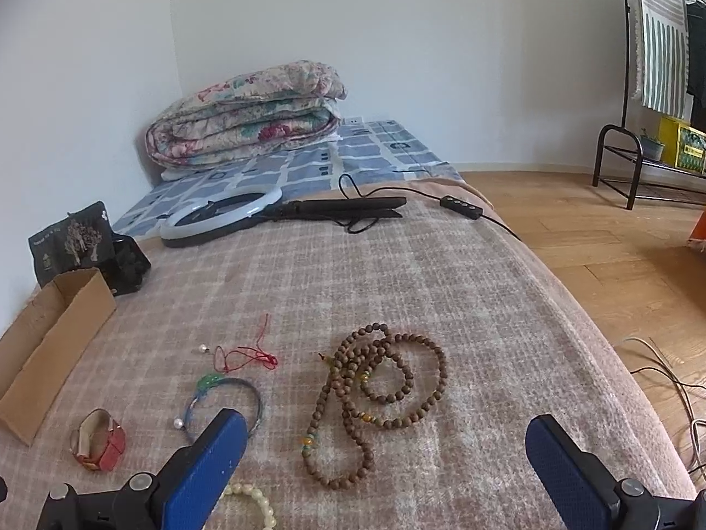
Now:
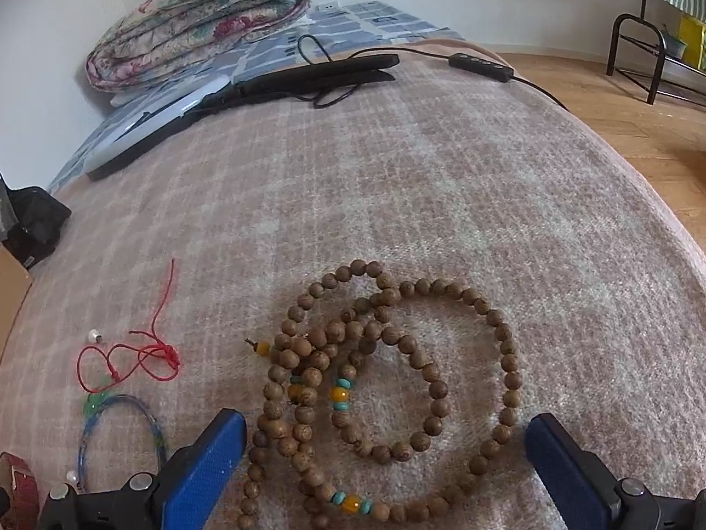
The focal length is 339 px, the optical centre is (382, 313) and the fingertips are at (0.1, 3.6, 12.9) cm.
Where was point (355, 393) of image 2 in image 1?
[371, 378]
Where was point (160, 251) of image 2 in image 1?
[253, 308]
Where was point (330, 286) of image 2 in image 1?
[362, 334]
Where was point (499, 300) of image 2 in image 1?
[442, 344]
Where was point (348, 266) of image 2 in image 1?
[371, 325]
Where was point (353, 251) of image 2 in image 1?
[373, 320]
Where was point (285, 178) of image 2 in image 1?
[334, 279]
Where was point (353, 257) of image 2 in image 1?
[373, 322]
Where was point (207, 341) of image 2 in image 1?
[293, 355]
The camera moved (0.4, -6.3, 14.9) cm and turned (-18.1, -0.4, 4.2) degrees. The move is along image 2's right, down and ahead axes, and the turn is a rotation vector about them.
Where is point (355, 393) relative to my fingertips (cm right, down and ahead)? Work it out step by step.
In image 1: (371, 378)
Lens distortion: small
Corrected for the turn = (371, 378) rotated by (18.1, 0.4, -4.2) degrees = (374, 271)
Parallax in y = 271 - 393 = -122 px
Pixels from centre = 271 - 313 = -42 px
Depth = (focal length * move down - pixels from centre * move ahead) / parallax = (339 * (-6.3) - (-42) * 14.9) / (-122) = (-2135.7 - (-625.8)) / (-122) = -1509.9 / (-122) = 12.4 cm
Right of the camera = (x - centre x) * depth / focal length = (355 - 382) * 12.4 / 339 = -1.0 cm
Down from the camera = (y - centre y) * depth / focal length = (393 - 313) * 12.4 / 339 = 2.9 cm
Offset = (right, down, depth) - fingertips = (-1.0, 2.9, 12.4) - (0.1, 3.6, 12.9) = (-1.1, -0.7, -0.5) cm
Between the fingers? yes
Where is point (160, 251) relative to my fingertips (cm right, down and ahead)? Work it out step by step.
In image 1: (253, 308)
Lens distortion: too large to triangulate
Estimated depth: about 18.3 cm
Right of the camera: about -14.5 cm
Down from the camera: about -4.0 cm
Offset = (right, down, depth) - fingertips = (-14.5, -4.0, 18.3) - (0.1, 3.6, 12.9) = (-14.6, -7.6, 5.4) cm
Between the fingers? no
